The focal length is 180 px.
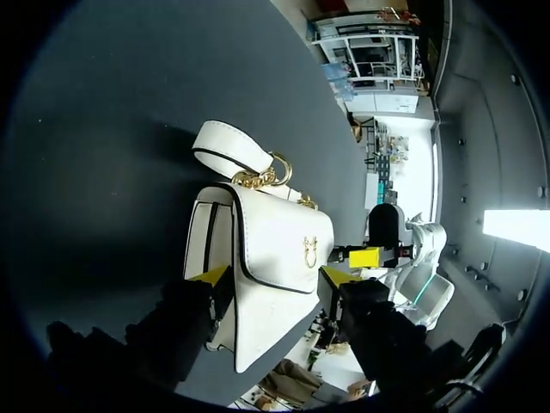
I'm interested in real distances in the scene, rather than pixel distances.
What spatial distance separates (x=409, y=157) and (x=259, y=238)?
18.828 ft

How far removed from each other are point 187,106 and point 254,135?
3.31 inches

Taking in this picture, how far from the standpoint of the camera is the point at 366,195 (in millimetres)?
1450

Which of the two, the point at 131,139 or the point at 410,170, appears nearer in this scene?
the point at 131,139

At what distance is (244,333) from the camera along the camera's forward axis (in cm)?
10.1

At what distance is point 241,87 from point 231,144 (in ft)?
0.338

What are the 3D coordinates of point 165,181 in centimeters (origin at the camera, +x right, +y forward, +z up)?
(-7.6, 11.0, 1.7)

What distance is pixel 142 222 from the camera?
97 millimetres

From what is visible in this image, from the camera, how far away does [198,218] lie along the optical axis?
0.122 meters

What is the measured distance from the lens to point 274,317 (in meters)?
0.135

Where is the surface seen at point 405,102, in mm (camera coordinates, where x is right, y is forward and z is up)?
(3435, 3301, 2688)

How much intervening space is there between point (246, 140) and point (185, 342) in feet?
0.356

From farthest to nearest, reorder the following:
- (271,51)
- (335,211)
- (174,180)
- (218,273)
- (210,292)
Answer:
(335,211)
(271,51)
(174,180)
(218,273)
(210,292)

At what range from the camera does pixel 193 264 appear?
0.119 metres

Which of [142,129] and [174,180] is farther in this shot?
[174,180]

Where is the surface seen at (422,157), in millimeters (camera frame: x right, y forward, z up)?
(4273, 3853, 1362)

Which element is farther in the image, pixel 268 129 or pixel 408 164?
pixel 408 164

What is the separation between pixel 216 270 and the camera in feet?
0.307

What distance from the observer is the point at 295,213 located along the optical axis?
16.3 centimetres

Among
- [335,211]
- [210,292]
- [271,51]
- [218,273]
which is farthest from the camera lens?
[335,211]

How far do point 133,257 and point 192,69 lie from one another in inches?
5.92

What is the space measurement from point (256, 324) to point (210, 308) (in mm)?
64

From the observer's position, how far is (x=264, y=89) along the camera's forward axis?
188 millimetres
